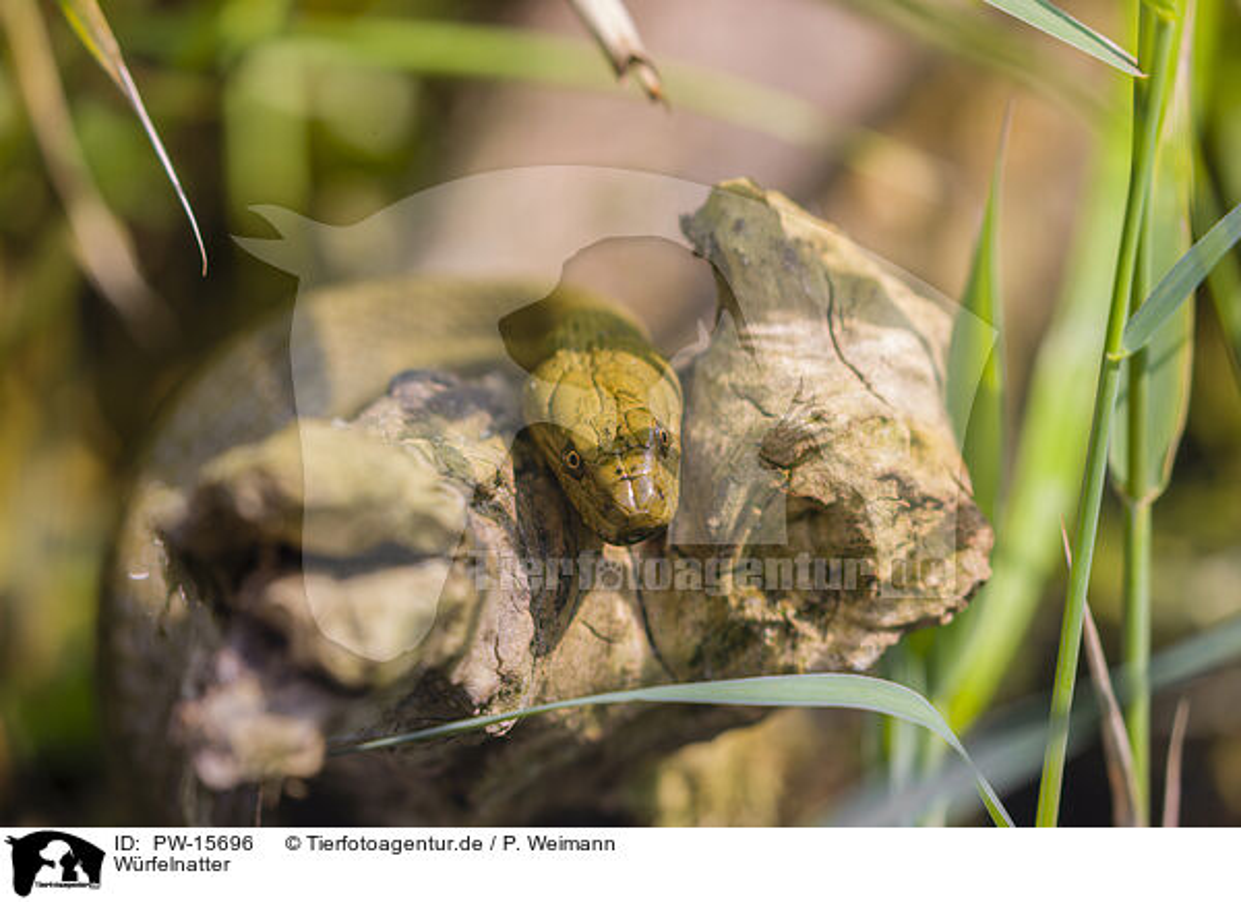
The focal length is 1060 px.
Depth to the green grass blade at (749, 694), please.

165 millimeters

